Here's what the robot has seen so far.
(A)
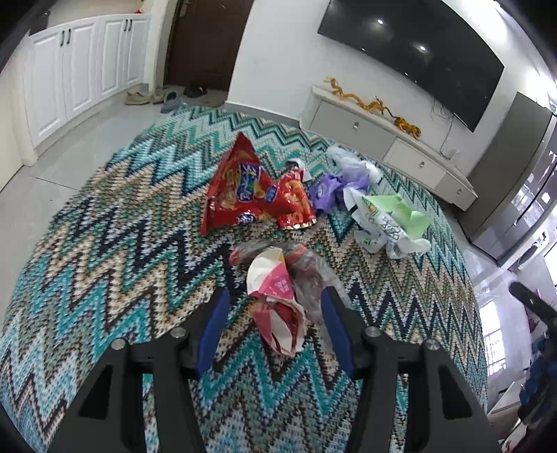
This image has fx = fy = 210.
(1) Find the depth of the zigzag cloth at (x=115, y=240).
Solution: about 146 mm
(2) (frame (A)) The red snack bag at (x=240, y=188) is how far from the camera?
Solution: about 178 mm
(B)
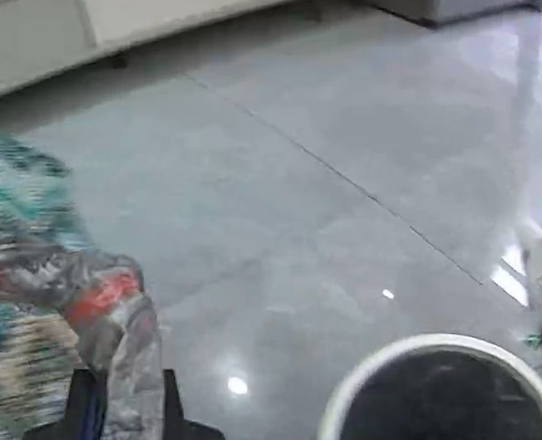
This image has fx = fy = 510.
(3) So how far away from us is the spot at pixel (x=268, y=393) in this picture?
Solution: about 734 mm
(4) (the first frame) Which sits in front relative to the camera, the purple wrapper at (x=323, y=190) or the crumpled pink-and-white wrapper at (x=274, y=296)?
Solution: the crumpled pink-and-white wrapper
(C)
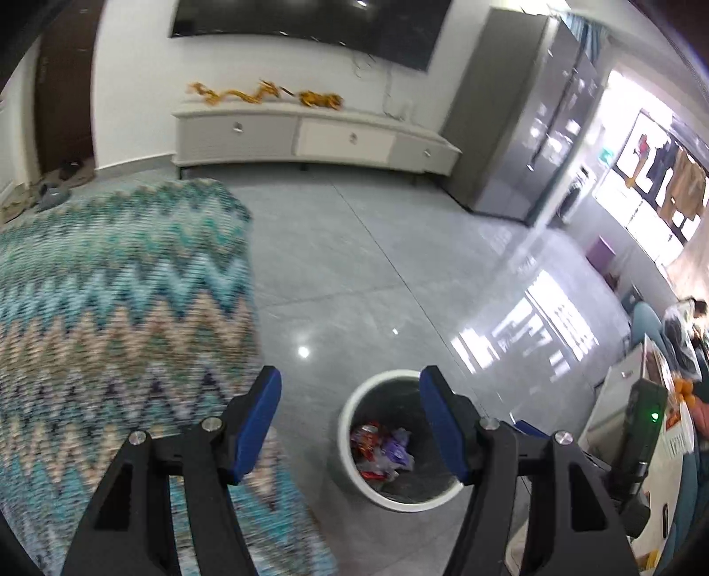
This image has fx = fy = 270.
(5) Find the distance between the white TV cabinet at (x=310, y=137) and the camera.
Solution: about 1261 mm
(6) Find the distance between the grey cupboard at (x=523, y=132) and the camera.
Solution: about 1290 mm
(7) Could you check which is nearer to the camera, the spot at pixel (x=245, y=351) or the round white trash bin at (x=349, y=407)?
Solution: the spot at pixel (x=245, y=351)
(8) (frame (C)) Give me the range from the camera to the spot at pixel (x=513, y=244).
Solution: about 1723 mm
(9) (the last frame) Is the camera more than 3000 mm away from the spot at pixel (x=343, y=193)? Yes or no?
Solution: no
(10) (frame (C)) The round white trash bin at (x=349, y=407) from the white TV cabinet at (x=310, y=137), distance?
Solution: about 1357 mm
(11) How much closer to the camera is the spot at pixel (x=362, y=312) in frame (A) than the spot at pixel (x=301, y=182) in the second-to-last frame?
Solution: 959 mm
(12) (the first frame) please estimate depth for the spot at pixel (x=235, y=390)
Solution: about 109 mm
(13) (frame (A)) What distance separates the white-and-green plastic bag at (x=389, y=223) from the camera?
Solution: about 182 mm
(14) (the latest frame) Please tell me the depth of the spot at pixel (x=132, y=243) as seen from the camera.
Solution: about 227 mm
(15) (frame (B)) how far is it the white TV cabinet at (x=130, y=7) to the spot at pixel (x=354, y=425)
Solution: about 1360 mm
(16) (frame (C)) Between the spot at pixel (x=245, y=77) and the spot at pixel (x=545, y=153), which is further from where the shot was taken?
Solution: the spot at pixel (x=545, y=153)
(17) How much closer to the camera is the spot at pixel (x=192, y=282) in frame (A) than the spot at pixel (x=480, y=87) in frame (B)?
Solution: 1364 mm
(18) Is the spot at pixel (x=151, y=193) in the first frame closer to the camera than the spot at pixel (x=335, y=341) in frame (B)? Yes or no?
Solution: yes
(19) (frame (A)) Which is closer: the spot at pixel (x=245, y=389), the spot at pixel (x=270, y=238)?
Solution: the spot at pixel (x=245, y=389)
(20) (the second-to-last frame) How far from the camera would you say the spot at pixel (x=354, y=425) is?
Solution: about 467 mm
